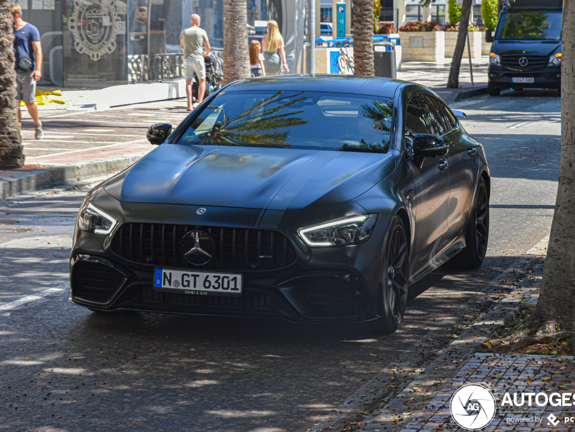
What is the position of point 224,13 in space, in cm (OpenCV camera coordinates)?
(-129, -414, 1846)

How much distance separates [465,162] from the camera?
7.03 m

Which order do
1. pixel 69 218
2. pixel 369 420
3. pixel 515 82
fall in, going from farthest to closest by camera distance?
pixel 515 82 → pixel 69 218 → pixel 369 420

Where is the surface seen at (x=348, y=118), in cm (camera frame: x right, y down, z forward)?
(42, -67, 624)

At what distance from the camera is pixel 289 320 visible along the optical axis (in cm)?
497

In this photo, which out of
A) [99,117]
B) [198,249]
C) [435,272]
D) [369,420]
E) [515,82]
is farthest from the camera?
[515,82]

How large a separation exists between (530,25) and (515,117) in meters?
7.71

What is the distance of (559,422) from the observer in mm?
3758

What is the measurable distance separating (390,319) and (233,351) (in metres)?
0.94

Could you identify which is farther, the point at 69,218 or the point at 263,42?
the point at 263,42

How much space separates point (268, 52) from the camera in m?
22.5

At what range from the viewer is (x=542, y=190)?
11370mm

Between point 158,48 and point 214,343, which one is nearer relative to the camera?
point 214,343

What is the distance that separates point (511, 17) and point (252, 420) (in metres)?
26.0

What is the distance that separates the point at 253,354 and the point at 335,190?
1.03 metres

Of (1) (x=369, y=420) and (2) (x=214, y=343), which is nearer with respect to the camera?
(1) (x=369, y=420)

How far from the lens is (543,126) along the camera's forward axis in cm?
1909

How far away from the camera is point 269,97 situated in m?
6.51

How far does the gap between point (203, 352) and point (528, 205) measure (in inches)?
245

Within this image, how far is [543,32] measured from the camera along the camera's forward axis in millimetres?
27497

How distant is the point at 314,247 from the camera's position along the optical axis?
4915 millimetres

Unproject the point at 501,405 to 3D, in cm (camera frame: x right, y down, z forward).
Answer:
(94, 83, 398)

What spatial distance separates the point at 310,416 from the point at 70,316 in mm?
2220
